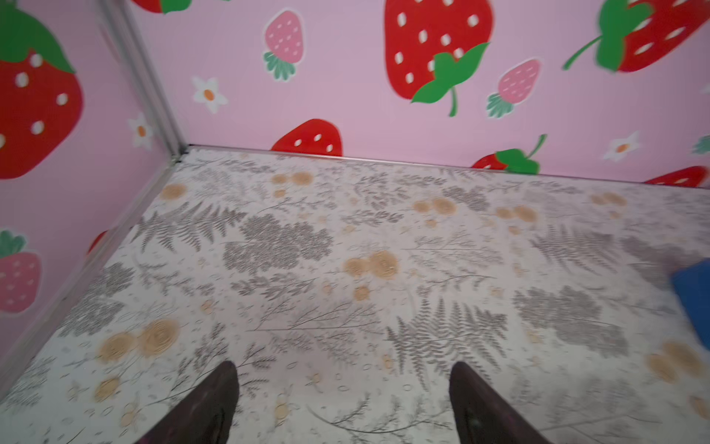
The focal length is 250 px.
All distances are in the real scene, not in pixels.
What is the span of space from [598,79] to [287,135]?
549 millimetres

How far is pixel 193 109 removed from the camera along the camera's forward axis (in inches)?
16.94

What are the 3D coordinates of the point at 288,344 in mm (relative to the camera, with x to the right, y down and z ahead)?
(-66, 121, 277)

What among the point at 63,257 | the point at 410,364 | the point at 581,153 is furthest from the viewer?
the point at 581,153

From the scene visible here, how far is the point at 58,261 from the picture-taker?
0.322m

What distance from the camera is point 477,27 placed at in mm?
369

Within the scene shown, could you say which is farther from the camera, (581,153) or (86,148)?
(581,153)

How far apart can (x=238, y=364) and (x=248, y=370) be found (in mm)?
13

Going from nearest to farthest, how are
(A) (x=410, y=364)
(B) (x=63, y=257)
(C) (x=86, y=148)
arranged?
(A) (x=410, y=364) → (B) (x=63, y=257) → (C) (x=86, y=148)

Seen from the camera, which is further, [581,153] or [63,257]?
[581,153]

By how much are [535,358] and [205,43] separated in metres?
0.589

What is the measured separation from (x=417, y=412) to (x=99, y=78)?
1.957ft

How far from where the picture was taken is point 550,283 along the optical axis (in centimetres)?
34.8

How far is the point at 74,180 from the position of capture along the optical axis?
1.260 ft

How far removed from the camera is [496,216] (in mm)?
430

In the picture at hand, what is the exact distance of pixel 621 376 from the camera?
27.8 cm

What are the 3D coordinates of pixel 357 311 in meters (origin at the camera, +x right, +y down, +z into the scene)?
(0.011, 0.096, 0.304)

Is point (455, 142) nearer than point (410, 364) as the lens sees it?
No

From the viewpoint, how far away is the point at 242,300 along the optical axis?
0.304 m

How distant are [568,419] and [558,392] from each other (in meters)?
0.022

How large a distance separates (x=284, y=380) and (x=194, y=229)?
24.3 cm

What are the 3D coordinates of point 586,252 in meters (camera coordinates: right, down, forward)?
(0.376, 0.036, 0.390)

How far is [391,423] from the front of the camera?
0.778 feet
